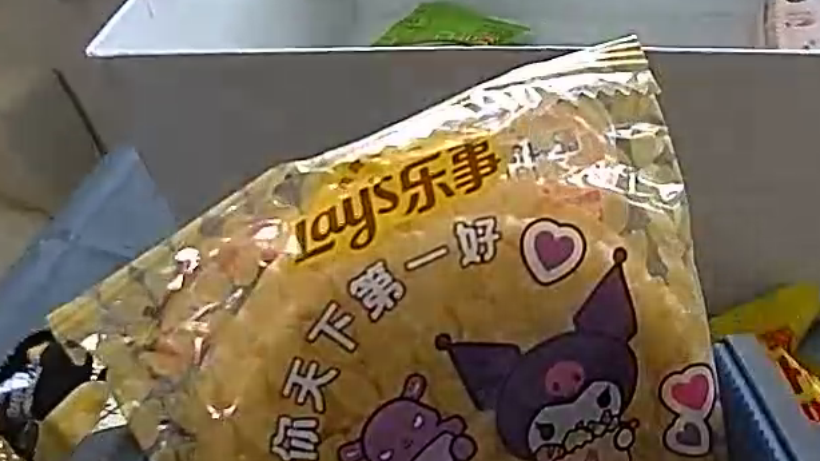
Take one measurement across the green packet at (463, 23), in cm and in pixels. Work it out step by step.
Real size ≈ 7.7 cm
Edge pixels: (390, 23), (520, 23)
Apparent size = 520 - 390 = 130 px
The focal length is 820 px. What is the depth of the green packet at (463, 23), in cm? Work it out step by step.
Depth = focal length × real size / apparent size = 820 × 7.7 / 130 = 48.6 cm
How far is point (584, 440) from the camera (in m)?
0.09
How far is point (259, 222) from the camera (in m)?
0.10
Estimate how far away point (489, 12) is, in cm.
47.5
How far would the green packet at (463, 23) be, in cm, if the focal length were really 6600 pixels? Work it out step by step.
Depth = focal length × real size / apparent size = 6600 × 7.7 / 130 = 390.9 cm
